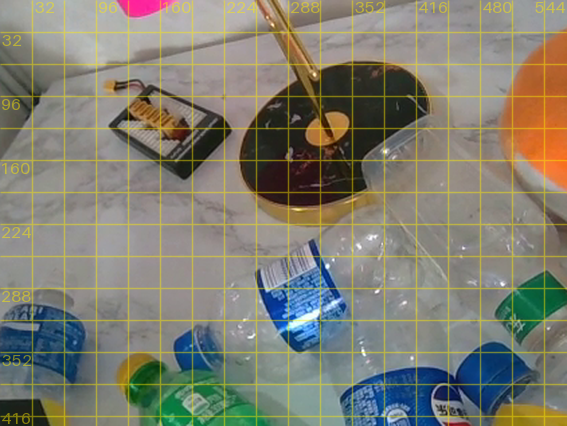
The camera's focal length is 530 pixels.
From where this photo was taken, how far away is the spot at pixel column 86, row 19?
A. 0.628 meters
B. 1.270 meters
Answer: A.
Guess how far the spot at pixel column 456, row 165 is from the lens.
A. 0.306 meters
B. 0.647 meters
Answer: A.
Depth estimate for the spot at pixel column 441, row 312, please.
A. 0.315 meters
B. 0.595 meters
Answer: A.
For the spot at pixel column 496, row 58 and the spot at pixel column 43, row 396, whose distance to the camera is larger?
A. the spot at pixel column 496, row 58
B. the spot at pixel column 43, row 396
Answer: A.
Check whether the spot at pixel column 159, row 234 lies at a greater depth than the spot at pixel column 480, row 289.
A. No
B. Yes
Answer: B.
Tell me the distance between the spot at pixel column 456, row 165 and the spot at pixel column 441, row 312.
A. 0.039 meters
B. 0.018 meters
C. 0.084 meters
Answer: C.
